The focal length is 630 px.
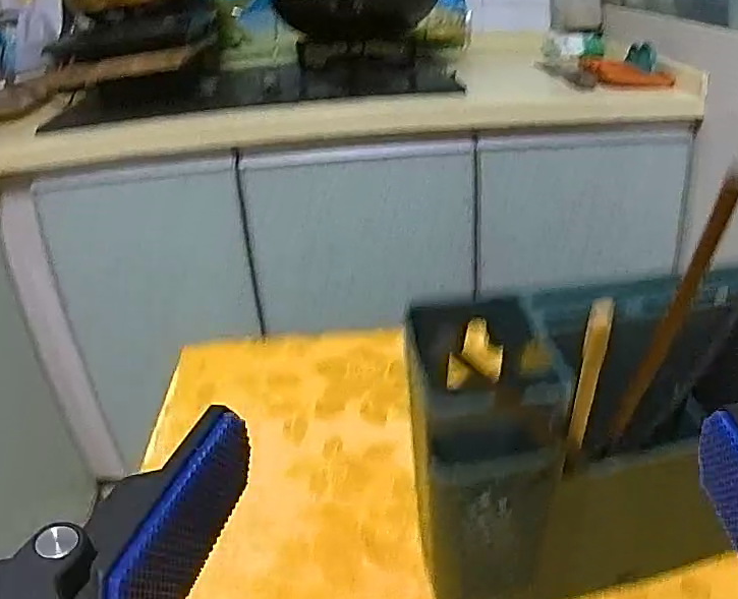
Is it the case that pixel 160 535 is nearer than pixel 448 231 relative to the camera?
Yes

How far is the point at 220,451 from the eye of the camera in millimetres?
104

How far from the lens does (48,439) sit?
1.053m

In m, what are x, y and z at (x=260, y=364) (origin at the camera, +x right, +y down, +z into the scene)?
(-0.094, 0.056, 0.534)

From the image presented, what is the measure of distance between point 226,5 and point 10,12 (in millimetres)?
553

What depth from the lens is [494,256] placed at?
1.017 metres

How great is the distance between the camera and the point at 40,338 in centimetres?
105.3

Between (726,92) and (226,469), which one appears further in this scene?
(726,92)

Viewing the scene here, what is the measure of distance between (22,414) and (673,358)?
1044 millimetres

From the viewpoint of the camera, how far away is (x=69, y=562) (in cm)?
7.3

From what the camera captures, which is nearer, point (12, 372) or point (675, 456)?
point (675, 456)

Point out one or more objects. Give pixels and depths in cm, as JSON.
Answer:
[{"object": "dark holder", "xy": [604, 521], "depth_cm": 26.9}]

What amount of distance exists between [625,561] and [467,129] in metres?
0.738

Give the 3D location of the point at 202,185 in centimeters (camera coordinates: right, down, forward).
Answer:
(-25.9, -16.9, 92.9)

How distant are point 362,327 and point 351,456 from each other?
2.100ft

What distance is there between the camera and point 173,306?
3.378 ft

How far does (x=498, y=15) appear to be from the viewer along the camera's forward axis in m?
1.338

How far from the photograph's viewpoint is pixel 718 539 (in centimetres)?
29.8
